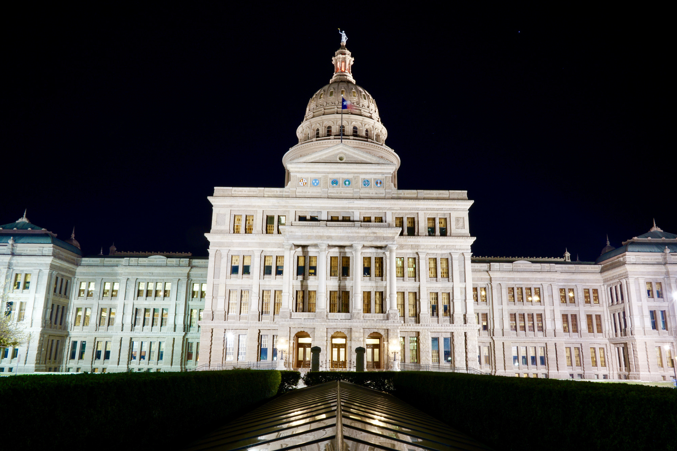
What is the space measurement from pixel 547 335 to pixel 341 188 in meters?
33.4

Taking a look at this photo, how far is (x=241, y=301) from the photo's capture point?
56.9 metres

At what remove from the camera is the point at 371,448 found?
20.4ft

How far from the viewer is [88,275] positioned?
69.7m

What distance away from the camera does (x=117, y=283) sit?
228 ft

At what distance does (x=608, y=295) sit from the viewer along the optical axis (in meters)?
68.0

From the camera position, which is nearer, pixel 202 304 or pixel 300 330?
pixel 300 330

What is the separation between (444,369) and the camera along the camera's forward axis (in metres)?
51.5

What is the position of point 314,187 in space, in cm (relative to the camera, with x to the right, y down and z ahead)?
(-285, -448, 6019)

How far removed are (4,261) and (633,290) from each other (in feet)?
257

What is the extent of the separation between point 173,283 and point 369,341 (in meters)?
29.8

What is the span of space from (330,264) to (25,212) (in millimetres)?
47308

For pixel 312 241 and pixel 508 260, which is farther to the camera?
pixel 508 260

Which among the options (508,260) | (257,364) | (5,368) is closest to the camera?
(257,364)

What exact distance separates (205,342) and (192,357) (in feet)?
43.2

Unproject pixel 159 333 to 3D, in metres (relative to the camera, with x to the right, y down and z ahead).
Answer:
(-23.39, 14.13, 66.79)

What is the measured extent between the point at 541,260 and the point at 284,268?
43.5m

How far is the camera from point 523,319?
67.7m

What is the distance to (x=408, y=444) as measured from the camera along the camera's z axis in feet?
23.5

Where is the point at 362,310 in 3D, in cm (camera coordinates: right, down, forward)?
(255, 895, 5398)

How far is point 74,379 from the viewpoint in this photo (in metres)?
11.3

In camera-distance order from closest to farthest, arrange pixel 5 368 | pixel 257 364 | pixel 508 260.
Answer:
1. pixel 257 364
2. pixel 5 368
3. pixel 508 260

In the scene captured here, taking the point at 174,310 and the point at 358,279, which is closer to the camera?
the point at 358,279
